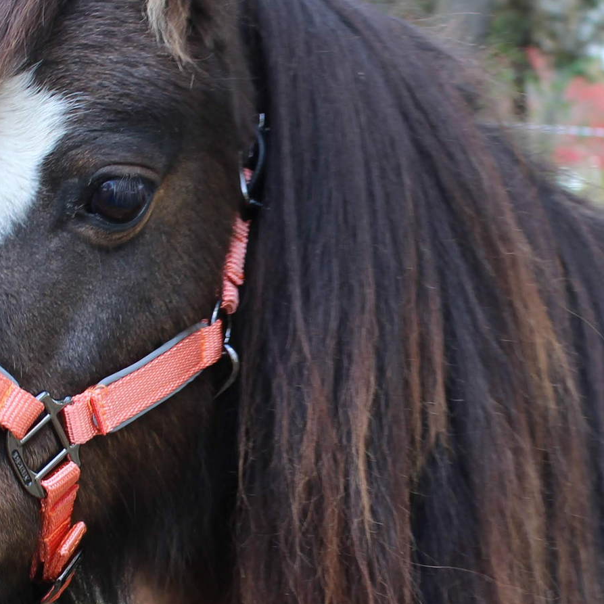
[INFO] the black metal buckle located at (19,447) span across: 3.5 centimeters
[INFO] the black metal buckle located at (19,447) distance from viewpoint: 64.6 centimeters
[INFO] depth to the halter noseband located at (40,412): 64.6 centimeters
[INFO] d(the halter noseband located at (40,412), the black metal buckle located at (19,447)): 1.9 centimeters
